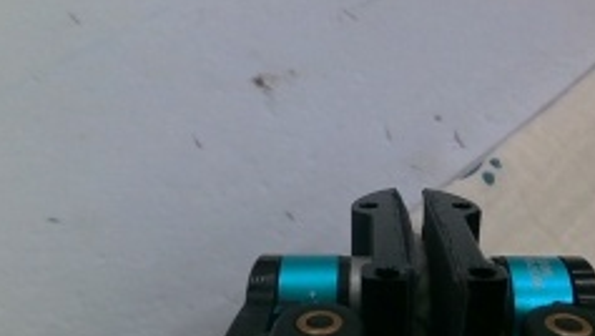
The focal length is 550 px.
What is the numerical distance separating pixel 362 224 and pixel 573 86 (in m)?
0.113

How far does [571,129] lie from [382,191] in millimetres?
85

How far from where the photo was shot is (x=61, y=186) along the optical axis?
5.44 inches

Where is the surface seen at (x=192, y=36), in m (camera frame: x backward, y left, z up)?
(-0.169, 0.030, 0.039)

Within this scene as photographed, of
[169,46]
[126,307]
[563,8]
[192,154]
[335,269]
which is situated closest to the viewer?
[335,269]

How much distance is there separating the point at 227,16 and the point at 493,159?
92 mm

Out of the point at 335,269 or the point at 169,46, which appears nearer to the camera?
the point at 335,269

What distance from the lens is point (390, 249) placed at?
0.085 metres

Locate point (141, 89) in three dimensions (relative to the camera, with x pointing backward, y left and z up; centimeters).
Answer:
(-15.7, 4.2, 2.1)

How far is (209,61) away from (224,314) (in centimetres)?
7.6

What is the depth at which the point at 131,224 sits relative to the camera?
0.439 ft

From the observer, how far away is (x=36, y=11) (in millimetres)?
170

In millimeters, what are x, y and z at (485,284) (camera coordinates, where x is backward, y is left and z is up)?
(-74, -27, -16)

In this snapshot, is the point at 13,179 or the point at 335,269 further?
the point at 13,179

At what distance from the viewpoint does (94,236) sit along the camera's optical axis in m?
0.132

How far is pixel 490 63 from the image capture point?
173mm

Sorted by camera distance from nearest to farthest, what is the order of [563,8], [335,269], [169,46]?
[335,269] < [169,46] < [563,8]

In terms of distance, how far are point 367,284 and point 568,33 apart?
15.1 cm

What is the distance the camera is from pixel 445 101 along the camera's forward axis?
0.534ft

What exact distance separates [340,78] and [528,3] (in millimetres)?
81

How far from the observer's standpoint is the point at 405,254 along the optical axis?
8.5 centimetres

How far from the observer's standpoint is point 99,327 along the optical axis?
12.0 centimetres

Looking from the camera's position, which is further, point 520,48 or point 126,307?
point 520,48
